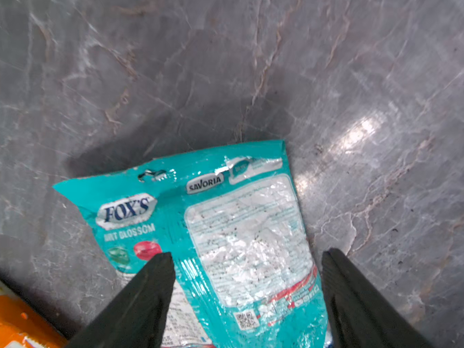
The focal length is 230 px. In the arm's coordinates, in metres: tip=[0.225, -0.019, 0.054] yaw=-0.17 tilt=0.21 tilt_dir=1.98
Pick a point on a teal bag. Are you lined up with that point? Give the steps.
Teal bag: at (235, 224)
Going straight down, the gripper lands at: (254, 226)
Error right in the picture ≈ -0.010 m
Error up in the picture ≈ 0.001 m
Picture right, in the arm's axes = (cos(yaw), sin(yaw)) = (cos(-0.17), sin(-0.17)) = (0.986, -0.169)
Picture up, in the arm's axes = (-sin(yaw), cos(yaw)) = (0.169, 0.986)
Move = error right · picture right + error up · picture up = -0.010 · (0.986, -0.169) + 0.001 · (0.169, 0.986) = (-0.010, 0.003) m
New position = tip + move = (0.225, -0.019) + (-0.010, 0.003) = (0.215, -0.016) m
Length of the move = √((-0.010)² + 0.003²) = 0.010 m
Lined up (within 0.02 m)? 0.010 < 0.02, so yes
